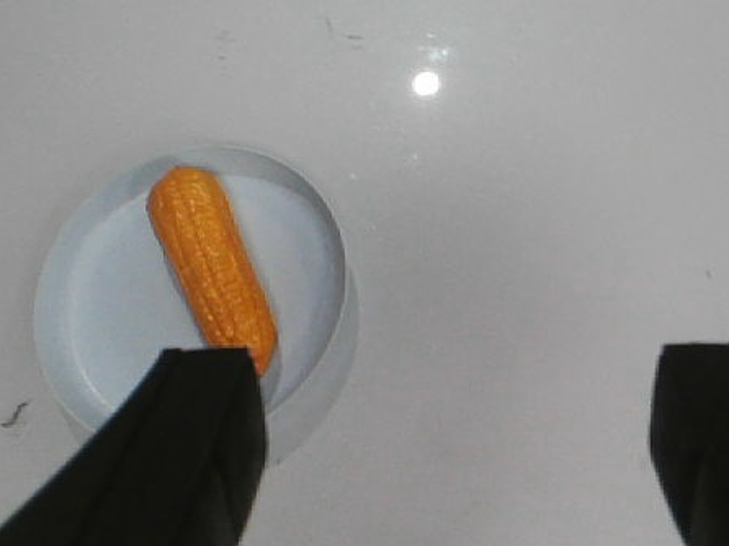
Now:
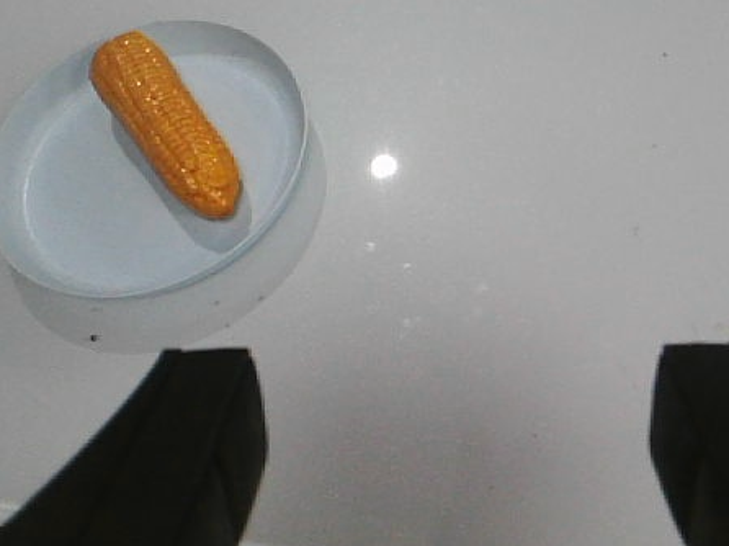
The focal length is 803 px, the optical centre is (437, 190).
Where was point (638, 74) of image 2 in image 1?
[677, 293]
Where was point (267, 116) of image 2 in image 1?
[311, 265]
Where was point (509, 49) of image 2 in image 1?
[556, 236]
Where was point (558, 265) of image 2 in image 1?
[563, 492]
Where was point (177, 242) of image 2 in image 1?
hidden
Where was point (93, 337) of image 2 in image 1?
hidden
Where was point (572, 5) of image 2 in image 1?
[627, 198]
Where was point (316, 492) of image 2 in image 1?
out of view
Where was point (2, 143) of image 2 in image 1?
[56, 254]
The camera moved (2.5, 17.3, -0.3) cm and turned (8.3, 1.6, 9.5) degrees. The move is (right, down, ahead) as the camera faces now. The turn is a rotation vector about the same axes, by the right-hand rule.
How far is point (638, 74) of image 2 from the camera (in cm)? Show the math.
Match in image 1: (677, 293)
Lens distortion: small
With the camera's turn undone = (677, 293) rotated by (-8.3, -1.6, -9.5) degrees = (682, 372)
Parallax in y = 372 - 74 = 298 px
Pixels from centre = 372 - 190 = 182 px
Depth = (focal length * move down - pixels from centre * move ahead) / parallax = (803 * 17.3 - 182 * (-0.3)) / 298 = (13891.9 - (-54.6)) / 298 = 13946.5 / 298 = 46.8 cm
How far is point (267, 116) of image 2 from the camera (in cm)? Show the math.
Match in image 1: (311, 265)
Lens distortion: small
With the camera's turn undone = (311, 265) rotated by (-8.3, -1.6, -9.5) degrees = (309, 407)
Parallax in y = 407 - 116 = 291 px
Pixels from centre = 407 - 190 = 217 px
Depth = (focal length * move down - pixels from centre * move ahead) / parallax = (803 * 17.3 - 217 * (-0.3)) / 291 = (13891.9 - (-65.1)) / 291 = 13957 / 291 = 48.0 cm
